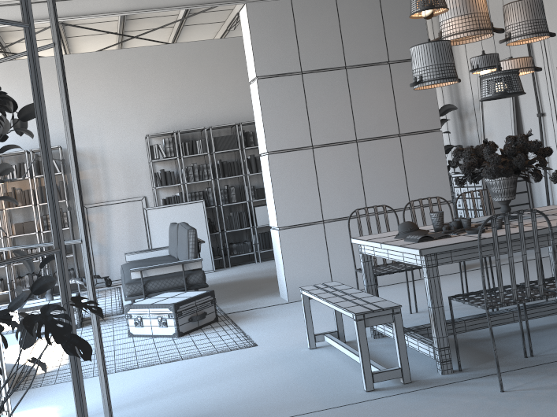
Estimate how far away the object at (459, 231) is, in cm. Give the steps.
Edges: (443, 232), (475, 231)
Physical span ≈ 22.5 cm
Apparent span = √((475 − 443)² + (232 − 231)²) = 32 px
Focal length ≈ 700 px
Depth = focal length × physical span / apparent span = 700 × 22.5 / 32 = 492.2 cm
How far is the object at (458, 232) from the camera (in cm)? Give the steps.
Edges: (442, 231), (479, 231)
Physical span ≈ 25.6 cm
Apparent span = 479 − 442 = 37 px
Depth = focal length × physical span / apparent span = 700 × 25.6 / 37 = 484.3 cm
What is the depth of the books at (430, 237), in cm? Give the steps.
Edges: (404, 241), (450, 235)
Physical span ≈ 31.8 cm
Apparent span = √((450 − 404)² + (241 − 235)²) = 46 px
Depth = focal length × physical span / apparent span = 700 × 31.8 / 46 = 483.9 cm
